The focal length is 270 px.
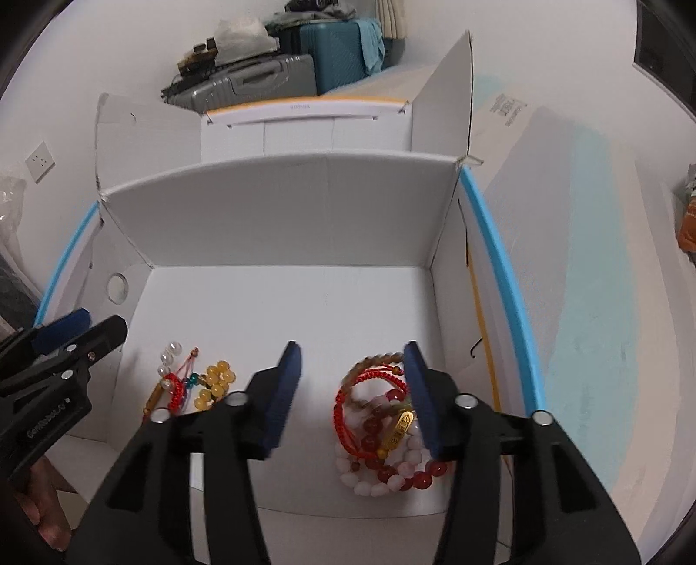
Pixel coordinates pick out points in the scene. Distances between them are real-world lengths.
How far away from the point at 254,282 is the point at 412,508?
0.24 m

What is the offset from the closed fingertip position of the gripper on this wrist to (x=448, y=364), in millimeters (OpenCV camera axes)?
(70, 26, 61)

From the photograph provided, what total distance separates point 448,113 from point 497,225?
0.556ft

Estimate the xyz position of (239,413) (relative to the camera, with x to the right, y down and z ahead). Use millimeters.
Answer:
(-35, 39, 69)

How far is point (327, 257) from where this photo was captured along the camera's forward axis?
0.25 meters

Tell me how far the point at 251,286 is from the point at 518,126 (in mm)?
781

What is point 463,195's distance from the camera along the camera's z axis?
159mm

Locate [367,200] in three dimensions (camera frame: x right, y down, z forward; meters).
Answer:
(0.009, -0.062, 0.192)

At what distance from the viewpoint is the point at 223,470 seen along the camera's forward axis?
0.05 metres

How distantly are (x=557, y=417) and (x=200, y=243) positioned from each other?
36.9cm

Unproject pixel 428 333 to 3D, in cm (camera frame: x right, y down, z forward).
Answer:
(6.1, 4.2, 21.6)

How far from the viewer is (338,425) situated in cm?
16.6

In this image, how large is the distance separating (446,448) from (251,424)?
5.8cm

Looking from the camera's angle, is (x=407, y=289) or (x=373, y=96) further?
(x=373, y=96)

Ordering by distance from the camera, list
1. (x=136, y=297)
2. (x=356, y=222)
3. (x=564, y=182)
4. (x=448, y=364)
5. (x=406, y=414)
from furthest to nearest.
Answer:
1. (x=564, y=182)
2. (x=136, y=297)
3. (x=356, y=222)
4. (x=448, y=364)
5. (x=406, y=414)

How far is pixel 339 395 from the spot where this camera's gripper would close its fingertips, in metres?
0.07

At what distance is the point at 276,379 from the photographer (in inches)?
3.52

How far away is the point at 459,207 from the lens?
167mm

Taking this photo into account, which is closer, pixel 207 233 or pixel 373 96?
pixel 207 233

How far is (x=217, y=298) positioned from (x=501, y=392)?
0.804ft

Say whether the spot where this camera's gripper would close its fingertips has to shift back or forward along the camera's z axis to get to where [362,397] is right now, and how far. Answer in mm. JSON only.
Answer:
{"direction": "forward", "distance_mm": 58}

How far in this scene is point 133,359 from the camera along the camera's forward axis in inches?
7.75

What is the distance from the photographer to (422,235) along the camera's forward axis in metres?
0.22

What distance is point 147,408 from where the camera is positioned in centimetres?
16.7

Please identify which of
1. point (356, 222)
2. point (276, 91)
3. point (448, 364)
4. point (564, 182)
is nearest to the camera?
point (448, 364)

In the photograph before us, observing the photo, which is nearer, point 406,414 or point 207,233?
point 406,414

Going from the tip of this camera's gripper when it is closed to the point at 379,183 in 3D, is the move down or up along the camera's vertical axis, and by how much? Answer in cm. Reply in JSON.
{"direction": "up", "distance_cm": 10.7}
